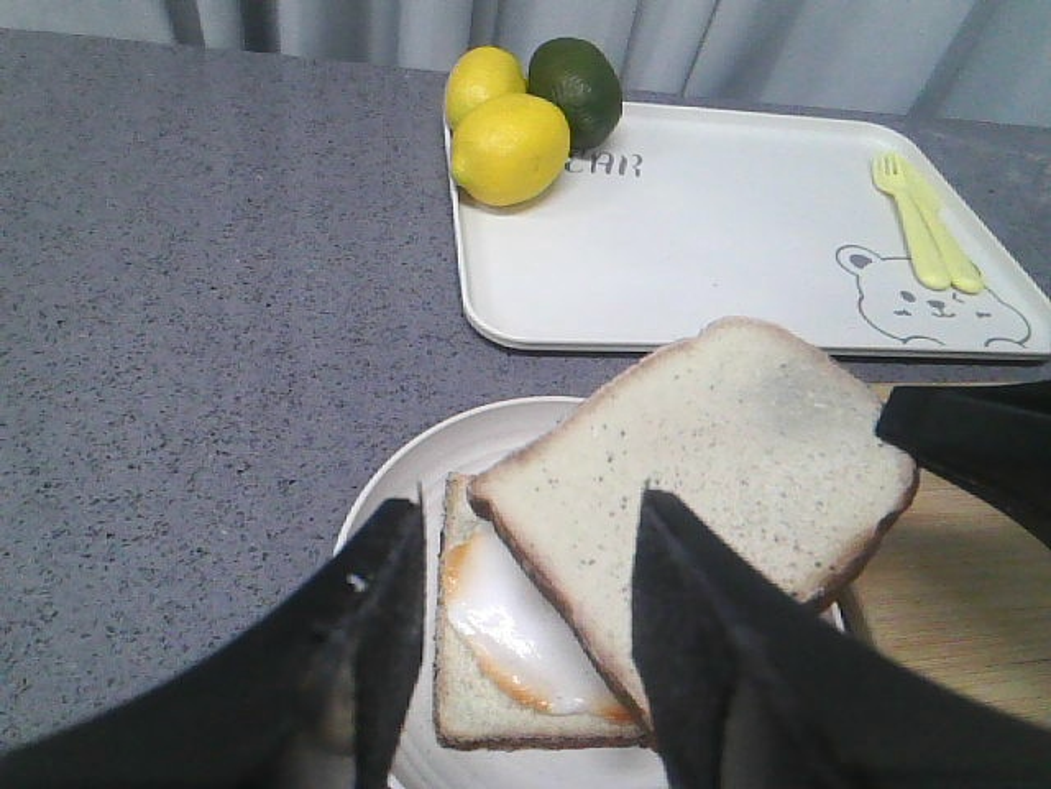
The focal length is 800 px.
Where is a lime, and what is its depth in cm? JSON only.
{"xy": [570, 73], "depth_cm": 53.4}
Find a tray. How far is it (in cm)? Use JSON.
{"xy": [706, 214], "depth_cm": 54.5}
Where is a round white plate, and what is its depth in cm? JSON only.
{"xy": [468, 442], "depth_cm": 35.9}
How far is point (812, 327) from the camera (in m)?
0.477
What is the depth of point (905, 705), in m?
0.064
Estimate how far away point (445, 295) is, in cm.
45.0
